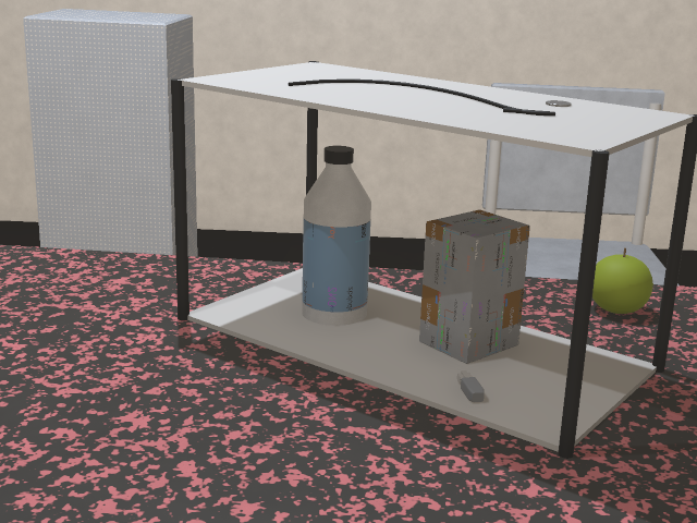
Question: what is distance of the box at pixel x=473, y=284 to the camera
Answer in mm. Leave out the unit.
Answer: 907

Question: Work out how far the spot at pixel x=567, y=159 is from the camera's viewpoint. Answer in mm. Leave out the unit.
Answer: 2409

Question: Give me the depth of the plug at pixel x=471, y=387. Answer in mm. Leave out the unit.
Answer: 860

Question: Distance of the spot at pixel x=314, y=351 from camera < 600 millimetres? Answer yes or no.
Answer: No.

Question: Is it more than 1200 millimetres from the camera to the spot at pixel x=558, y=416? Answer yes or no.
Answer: No.

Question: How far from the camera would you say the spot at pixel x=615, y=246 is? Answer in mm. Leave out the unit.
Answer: 2441

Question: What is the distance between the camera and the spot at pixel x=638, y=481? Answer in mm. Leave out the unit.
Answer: 751

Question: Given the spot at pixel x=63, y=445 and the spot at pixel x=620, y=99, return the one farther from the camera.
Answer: spot at pixel x=620, y=99

